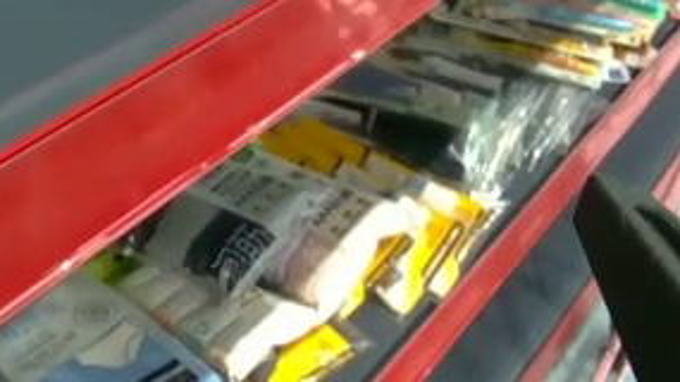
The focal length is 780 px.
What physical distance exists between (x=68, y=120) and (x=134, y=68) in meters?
0.028

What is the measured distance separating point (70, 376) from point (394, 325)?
27.6cm

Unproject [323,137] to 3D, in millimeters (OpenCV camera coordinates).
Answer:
(-17, -52, 782)

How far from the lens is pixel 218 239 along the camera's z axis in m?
0.624

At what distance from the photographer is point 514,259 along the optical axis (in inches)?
30.58

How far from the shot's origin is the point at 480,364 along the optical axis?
43.12 inches

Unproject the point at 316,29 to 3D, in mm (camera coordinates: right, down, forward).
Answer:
(-9, -57, 284)

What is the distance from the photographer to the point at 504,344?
1.128 meters

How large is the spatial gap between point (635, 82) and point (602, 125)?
0.105 metres

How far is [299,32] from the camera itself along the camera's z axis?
0.277m

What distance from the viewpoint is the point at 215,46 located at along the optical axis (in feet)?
0.808

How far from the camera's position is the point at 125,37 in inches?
8.85

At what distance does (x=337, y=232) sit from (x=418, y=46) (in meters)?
0.351

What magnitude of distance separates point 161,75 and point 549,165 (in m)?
0.654

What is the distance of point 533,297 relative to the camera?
3.934 feet

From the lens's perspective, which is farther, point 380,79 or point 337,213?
point 380,79

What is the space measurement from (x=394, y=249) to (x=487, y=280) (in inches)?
4.56

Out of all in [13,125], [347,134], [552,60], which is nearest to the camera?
[13,125]

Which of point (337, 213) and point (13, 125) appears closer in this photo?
point (13, 125)

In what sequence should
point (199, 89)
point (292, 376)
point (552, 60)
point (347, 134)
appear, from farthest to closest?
1. point (552, 60)
2. point (347, 134)
3. point (292, 376)
4. point (199, 89)

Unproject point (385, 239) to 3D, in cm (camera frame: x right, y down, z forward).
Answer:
(3.8, 4.2, 67.6)

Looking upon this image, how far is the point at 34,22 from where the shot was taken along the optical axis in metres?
0.229
